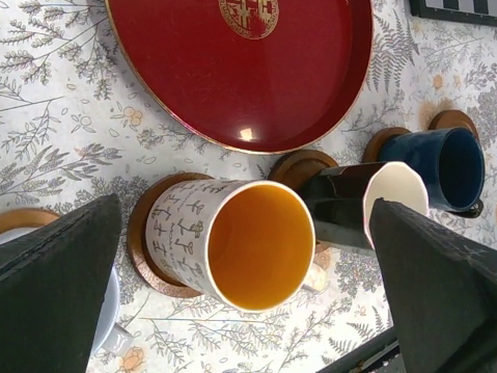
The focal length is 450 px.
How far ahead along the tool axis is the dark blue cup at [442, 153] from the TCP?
Approx. 9.8 inches.
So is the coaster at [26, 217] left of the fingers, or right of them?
Left.
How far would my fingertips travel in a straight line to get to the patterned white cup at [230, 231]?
Approx. 9.5 inches.
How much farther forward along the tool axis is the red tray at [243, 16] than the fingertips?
Approx. 12.1 inches.
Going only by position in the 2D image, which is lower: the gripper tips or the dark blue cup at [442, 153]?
The gripper tips.
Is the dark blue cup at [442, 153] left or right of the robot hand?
Right.
